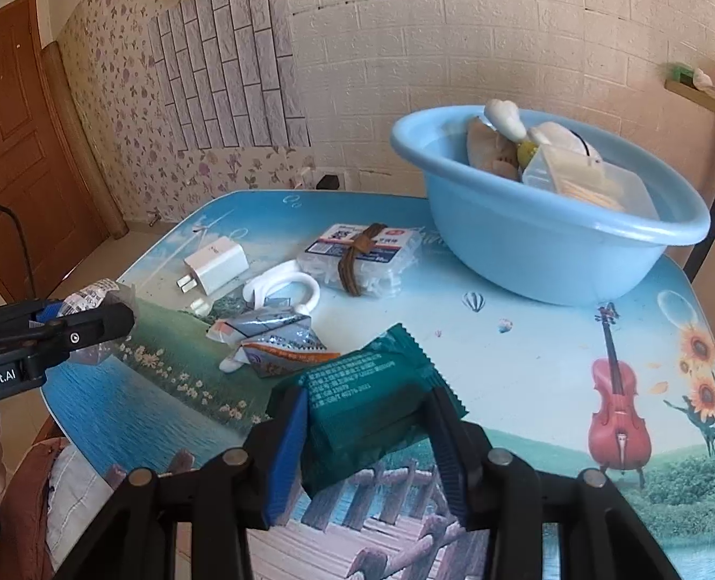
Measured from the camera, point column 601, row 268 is 0.151 m away.
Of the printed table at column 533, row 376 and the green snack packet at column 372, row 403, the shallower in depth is the green snack packet.
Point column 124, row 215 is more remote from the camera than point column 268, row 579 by 1.605 m.
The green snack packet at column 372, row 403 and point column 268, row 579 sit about 0.097 m from each other.
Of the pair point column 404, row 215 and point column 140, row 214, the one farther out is point column 140, row 214.
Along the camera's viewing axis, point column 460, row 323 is 0.202 m out.
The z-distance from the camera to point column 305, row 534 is 0.117 m.
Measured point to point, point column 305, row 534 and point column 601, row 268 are 0.208 m apart.
